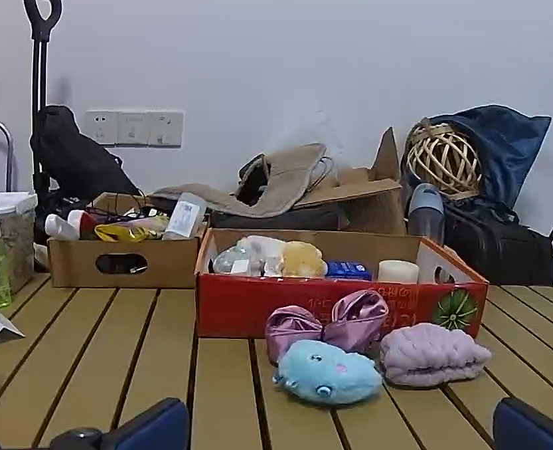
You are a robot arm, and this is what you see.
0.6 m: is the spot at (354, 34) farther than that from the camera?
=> yep
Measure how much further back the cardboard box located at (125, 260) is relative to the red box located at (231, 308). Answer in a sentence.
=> Behind the red box located at (231, 308), at a greater camera distance, sits the cardboard box located at (125, 260), by 0.142 m.
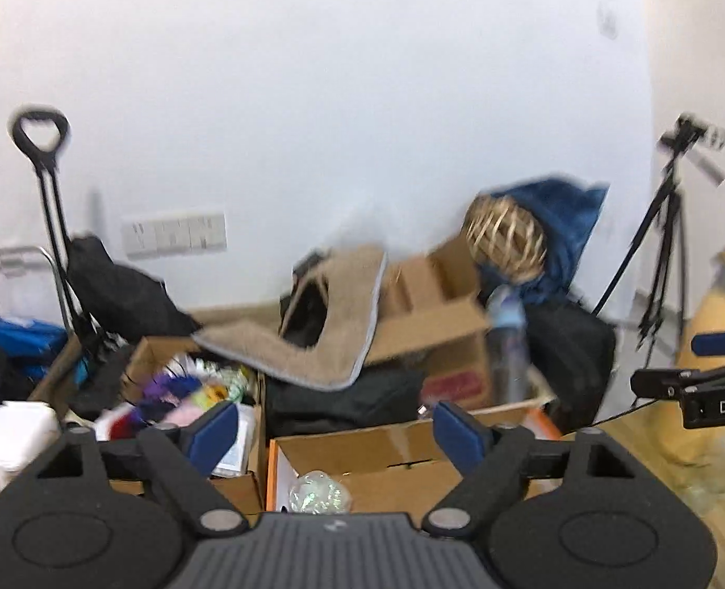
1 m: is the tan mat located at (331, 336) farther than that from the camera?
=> nope
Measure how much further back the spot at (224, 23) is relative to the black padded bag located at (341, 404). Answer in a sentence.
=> Behind the black padded bag located at (341, 404), at a greater camera distance, sits the spot at (224, 23), by 0.214 m.
